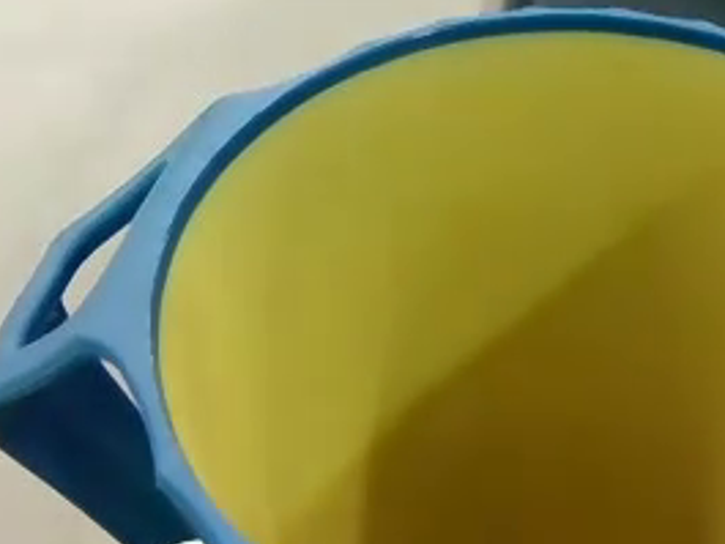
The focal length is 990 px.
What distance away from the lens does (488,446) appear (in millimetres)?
161

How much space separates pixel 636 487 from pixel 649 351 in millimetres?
30

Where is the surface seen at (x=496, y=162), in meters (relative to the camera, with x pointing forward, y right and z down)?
(0.131, 0.018, -0.015)

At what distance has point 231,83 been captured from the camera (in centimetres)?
41.9

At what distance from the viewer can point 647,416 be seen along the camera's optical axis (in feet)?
0.49

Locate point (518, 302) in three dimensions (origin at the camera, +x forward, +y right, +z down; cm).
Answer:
(14.5, 2.3, 0.4)

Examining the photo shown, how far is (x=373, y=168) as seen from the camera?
12.6 cm

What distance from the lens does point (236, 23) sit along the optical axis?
452 mm

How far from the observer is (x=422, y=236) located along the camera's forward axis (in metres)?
0.14

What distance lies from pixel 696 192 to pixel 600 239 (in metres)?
0.02

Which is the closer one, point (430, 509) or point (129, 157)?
point (430, 509)

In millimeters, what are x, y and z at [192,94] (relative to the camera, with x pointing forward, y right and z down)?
(414, -74, -74)

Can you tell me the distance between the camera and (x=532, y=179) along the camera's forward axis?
0.433 ft

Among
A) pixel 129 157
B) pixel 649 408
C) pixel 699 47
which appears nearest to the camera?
pixel 699 47

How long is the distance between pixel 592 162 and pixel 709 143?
0.053ft

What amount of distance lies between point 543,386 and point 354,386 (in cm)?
3.3

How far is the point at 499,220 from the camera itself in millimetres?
136

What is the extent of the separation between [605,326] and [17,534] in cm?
20.1

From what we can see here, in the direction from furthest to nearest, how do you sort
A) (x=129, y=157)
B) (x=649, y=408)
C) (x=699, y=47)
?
(x=129, y=157) > (x=649, y=408) > (x=699, y=47)

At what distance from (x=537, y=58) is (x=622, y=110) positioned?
1.3 cm

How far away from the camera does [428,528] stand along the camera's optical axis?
166 mm

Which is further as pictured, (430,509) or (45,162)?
(45,162)
